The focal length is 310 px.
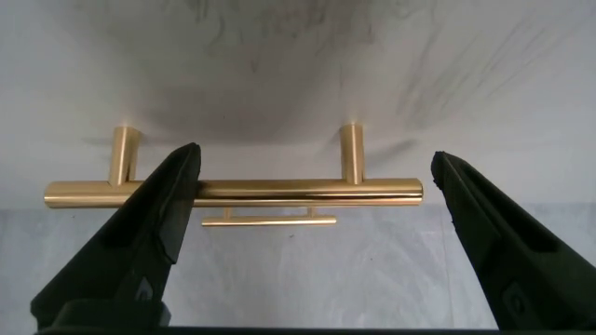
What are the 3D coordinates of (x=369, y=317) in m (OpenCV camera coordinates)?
(0.120, 0.249, 0.501)

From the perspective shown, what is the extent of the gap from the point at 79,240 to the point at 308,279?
1.317 feet

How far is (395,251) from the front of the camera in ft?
1.719

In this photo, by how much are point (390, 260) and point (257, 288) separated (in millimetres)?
231

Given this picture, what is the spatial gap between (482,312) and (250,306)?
1.277 feet

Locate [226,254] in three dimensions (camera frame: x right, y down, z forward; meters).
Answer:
(-0.119, 0.149, 0.520)

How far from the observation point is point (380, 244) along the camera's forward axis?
0.526 metres

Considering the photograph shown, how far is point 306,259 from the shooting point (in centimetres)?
52.0

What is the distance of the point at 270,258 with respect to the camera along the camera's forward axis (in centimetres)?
52.0

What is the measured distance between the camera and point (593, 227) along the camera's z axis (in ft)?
1.779

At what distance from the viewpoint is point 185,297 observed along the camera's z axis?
0.504 m

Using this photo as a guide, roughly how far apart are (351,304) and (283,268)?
0.127 metres

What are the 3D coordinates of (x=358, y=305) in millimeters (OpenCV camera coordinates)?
(102, 230, 505)

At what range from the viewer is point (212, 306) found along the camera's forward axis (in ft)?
1.647

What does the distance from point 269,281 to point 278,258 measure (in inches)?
1.60

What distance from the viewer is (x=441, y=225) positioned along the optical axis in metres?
0.535

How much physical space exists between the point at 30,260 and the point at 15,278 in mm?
35

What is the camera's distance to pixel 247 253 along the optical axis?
0.521 m
